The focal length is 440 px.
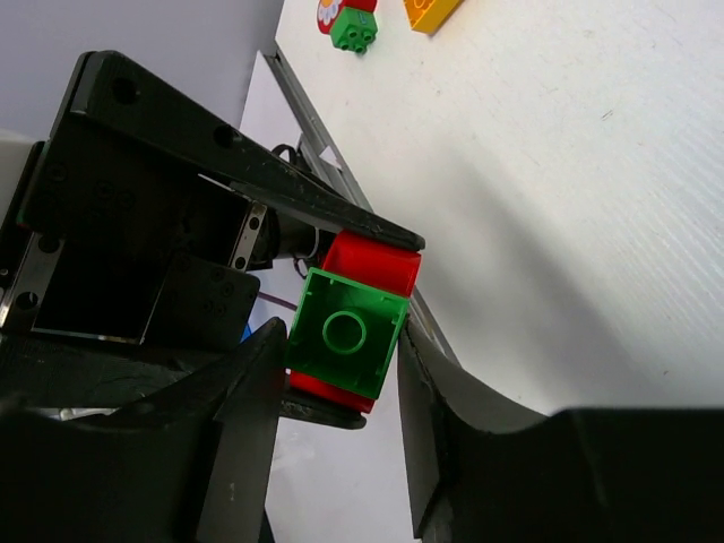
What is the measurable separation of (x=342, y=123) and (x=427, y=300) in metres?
0.22

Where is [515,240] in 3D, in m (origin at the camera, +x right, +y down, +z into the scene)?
(0.106, -0.026, 0.308)

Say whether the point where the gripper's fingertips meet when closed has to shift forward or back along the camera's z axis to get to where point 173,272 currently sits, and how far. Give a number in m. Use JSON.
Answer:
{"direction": "forward", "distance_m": 0.028}

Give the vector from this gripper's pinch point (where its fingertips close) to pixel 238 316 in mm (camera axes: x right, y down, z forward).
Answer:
(-52, 1, 58)

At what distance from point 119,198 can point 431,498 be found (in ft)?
0.45

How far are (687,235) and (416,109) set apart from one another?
0.23 meters

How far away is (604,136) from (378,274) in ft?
0.59

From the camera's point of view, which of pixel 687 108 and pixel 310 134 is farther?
pixel 310 134

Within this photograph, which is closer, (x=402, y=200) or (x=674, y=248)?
(x=674, y=248)

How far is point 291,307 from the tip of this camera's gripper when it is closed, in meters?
0.45

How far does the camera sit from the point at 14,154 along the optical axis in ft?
0.45

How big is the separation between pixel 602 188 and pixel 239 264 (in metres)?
0.21

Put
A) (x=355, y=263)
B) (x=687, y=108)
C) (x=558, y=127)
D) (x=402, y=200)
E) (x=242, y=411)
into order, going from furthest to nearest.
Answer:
(x=402, y=200) → (x=558, y=127) → (x=687, y=108) → (x=355, y=263) → (x=242, y=411)

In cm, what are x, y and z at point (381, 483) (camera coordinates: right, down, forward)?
(2.1, 22.5, 48.2)

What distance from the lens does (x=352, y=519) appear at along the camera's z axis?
1.802ft

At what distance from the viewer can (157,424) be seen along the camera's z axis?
0.198 feet

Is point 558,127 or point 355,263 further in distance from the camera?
point 558,127

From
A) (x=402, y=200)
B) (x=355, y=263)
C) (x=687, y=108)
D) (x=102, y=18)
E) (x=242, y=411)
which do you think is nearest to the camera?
(x=242, y=411)

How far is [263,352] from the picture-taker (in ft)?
0.38

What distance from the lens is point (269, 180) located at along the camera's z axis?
0.15 m

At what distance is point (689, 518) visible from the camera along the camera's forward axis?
0.03 m

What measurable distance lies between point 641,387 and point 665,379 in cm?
1.4

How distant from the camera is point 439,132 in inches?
14.13

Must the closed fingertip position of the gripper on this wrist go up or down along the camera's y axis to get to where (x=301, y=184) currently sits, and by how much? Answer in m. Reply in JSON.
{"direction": "up", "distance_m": 0.050}

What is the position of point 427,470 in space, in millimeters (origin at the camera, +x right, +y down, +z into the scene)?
(14, 43, 99)

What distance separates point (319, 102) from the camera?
516 millimetres

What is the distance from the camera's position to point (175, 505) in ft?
0.21
